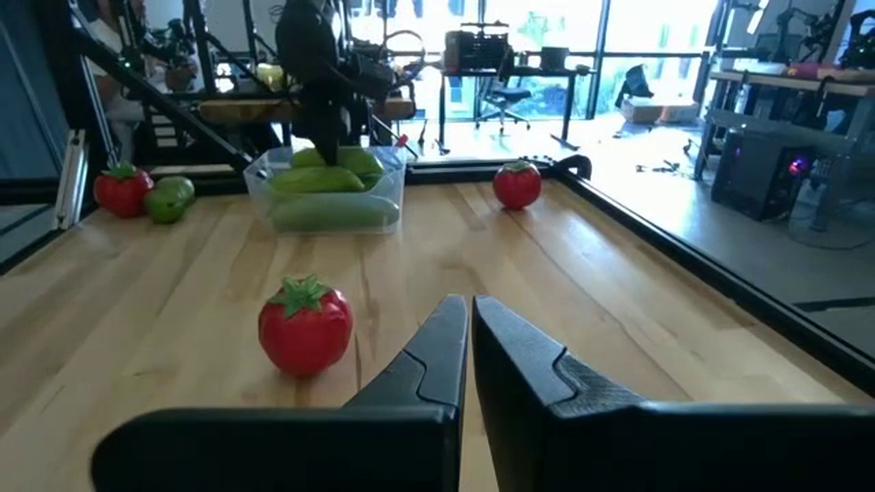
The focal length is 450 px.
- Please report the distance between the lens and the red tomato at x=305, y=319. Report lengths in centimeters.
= 30.5
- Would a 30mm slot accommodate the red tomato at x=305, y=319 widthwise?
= No
